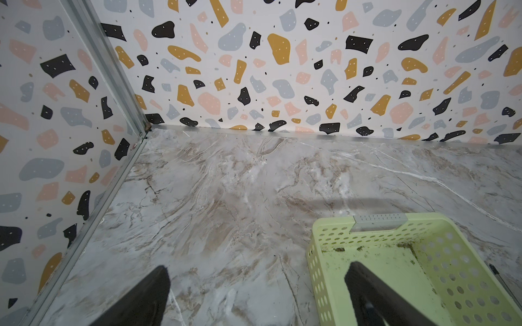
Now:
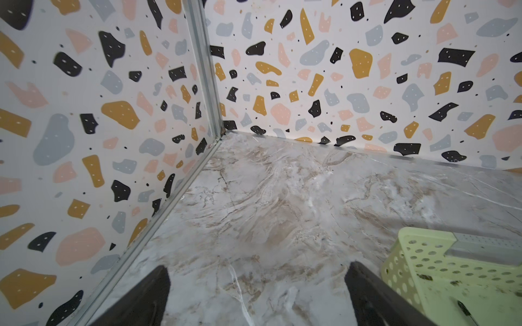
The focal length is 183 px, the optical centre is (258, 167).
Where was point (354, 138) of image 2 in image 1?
[285, 122]
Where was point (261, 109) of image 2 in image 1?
[186, 99]
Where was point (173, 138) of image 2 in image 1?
[75, 150]
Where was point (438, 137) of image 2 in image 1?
[352, 116]
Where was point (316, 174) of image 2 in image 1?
[251, 167]
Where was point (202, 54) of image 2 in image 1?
[90, 35]
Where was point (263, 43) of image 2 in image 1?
[171, 23]
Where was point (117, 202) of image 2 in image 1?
[3, 250]
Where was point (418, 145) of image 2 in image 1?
[338, 124]
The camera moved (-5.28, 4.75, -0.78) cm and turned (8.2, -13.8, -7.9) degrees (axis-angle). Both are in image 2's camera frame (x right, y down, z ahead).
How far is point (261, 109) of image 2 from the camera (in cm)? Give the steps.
Same point in image 1: (186, 99)
Lens distortion: small
With the camera's turn undone = (186, 99) rotated by (-8.2, 13.8, 7.9) degrees = (242, 125)
Disparity in x = 242 - 261 = -19 px
Pixels from centre = 242 - 258 = -16 px
Depth = (focal length · move right - pixels from centre · move ahead) / disparity = (183 · (-5.28) - (-16) · (-0.78)) / (-19) = (-966.24 - 12.48) / (-19) = -978.72 / (-19) = 51.5 cm
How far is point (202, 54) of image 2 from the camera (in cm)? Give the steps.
Same point in image 1: (90, 35)
Lens distortion: small, but non-square pixels can throw off triangulation
Depth ≈ 44.6 cm
